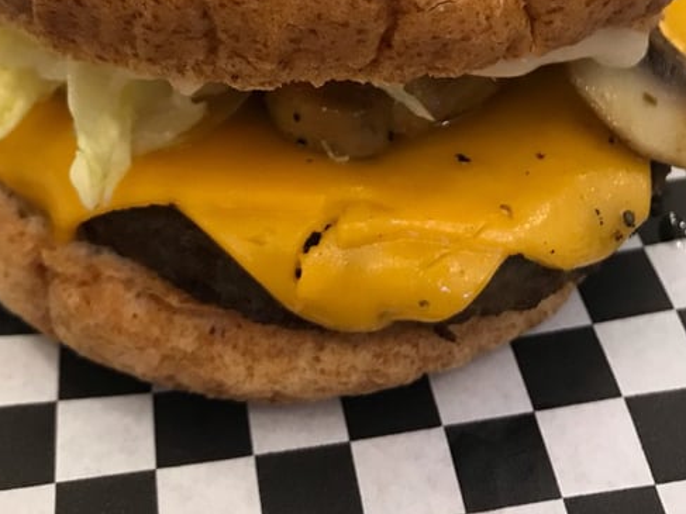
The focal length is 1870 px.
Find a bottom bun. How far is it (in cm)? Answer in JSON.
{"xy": [178, 321], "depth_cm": 28.1}
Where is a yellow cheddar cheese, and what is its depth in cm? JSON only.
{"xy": [383, 199], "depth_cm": 27.5}
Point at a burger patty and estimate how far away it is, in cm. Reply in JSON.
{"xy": [244, 290], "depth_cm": 27.7}
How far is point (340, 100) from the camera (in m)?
0.275
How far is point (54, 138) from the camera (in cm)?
29.0
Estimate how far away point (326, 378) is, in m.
0.281
